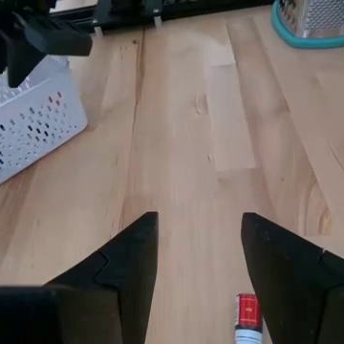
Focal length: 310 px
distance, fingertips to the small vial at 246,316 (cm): 13.3
